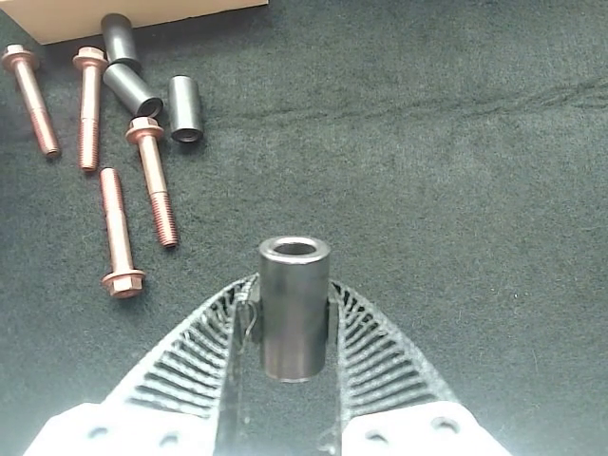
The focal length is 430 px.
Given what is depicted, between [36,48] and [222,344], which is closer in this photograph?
[222,344]

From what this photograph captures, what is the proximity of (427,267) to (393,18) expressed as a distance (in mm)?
159

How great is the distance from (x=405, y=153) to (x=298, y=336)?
0.159m

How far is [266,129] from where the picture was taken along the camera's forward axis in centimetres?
25.8

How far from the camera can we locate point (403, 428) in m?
0.076

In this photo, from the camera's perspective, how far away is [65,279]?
0.241 meters

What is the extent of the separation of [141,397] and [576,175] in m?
0.240

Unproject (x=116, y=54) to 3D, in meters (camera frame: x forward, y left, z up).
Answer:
(0.258, 0.110, 0.099)

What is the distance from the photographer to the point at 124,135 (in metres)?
0.264

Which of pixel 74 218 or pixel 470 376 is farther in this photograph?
pixel 74 218

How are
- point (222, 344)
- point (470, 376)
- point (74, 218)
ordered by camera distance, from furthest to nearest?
point (74, 218) → point (470, 376) → point (222, 344)

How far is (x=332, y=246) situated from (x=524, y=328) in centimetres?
10.2

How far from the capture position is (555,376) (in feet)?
0.670

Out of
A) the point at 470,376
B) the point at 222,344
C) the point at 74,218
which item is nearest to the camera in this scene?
the point at 222,344

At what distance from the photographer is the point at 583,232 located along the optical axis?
223 mm

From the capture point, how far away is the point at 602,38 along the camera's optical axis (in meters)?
0.257

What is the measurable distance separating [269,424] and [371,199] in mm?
126

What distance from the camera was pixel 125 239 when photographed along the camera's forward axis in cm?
23.8

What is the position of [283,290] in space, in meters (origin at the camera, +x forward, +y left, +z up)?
(0.111, 0.004, -0.018)

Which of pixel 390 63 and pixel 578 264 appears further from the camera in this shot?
pixel 390 63

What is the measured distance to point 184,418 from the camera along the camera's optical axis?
79mm

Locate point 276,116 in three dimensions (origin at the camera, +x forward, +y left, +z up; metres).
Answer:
(0.260, 0.014, 0.063)
